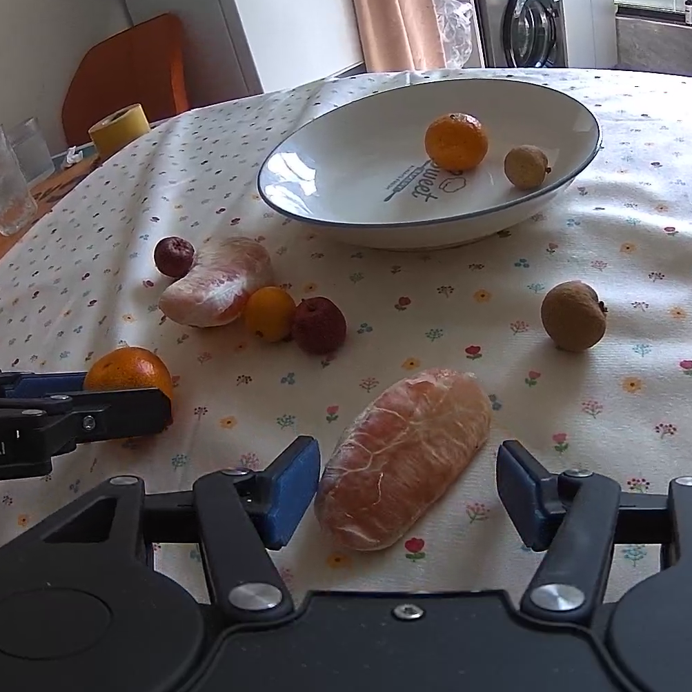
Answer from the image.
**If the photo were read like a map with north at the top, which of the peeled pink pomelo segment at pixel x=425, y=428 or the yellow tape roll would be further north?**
the yellow tape roll

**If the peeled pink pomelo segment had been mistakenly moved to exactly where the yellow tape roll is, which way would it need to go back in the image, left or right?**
right

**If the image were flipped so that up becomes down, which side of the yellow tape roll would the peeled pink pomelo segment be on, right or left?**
right

